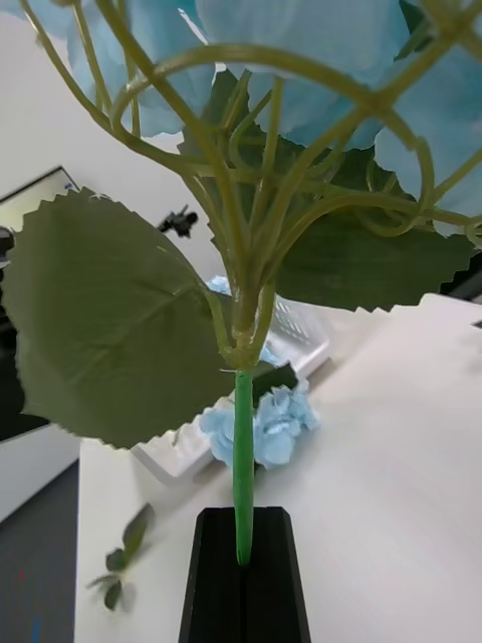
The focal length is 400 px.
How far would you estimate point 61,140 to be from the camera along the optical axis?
2073 millimetres

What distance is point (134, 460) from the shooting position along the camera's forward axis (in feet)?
2.540

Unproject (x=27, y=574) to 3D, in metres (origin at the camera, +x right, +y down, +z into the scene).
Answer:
(-1.060, 1.280, 1.986)

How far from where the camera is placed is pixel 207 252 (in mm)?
2542

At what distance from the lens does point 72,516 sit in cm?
216.3

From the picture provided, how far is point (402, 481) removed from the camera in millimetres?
435

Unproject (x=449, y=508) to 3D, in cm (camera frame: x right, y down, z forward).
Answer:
(21.1, 18.4, 38.5)

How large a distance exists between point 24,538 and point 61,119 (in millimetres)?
2344

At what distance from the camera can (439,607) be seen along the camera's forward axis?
13.07 inches

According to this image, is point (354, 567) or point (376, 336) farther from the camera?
point (376, 336)

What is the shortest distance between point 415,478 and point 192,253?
2214 millimetres

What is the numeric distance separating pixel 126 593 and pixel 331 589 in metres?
0.302

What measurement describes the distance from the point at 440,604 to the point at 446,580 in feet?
0.067

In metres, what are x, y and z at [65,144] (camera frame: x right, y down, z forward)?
(-0.907, -0.953, 2.086)

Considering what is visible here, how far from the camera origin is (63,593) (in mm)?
1746

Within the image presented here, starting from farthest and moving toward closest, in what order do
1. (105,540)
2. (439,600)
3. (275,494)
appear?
1. (105,540)
2. (275,494)
3. (439,600)

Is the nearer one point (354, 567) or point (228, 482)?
point (354, 567)

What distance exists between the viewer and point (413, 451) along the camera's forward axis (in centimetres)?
45.4

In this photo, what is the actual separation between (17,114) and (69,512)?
2140mm

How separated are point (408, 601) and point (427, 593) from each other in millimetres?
18

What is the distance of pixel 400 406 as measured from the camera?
51.5cm

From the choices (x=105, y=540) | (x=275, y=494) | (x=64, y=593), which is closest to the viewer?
(x=275, y=494)

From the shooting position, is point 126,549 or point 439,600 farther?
point 126,549
